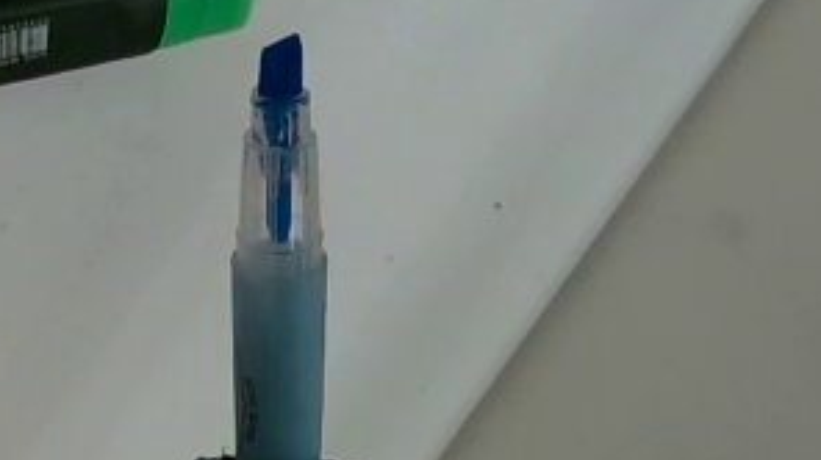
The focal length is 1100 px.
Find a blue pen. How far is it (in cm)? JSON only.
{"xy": [278, 259], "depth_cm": 11.9}
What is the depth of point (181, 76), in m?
0.316
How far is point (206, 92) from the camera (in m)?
0.328
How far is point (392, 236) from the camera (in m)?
0.468
